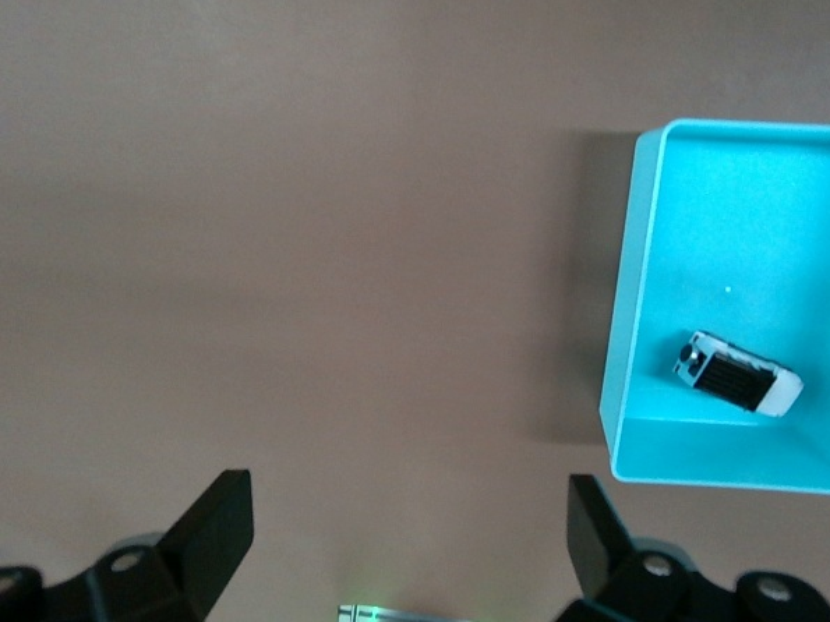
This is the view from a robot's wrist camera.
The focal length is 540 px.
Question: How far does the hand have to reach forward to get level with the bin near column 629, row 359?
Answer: About 0.272 m along the axis.

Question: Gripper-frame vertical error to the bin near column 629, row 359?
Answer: You'd move 0.029 m down.

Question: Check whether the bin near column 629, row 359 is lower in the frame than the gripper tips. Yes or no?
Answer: No.

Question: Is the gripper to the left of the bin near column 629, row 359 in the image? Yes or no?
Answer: yes

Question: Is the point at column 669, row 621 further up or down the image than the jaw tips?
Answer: In the image, the point at column 669, row 621 appears further down.

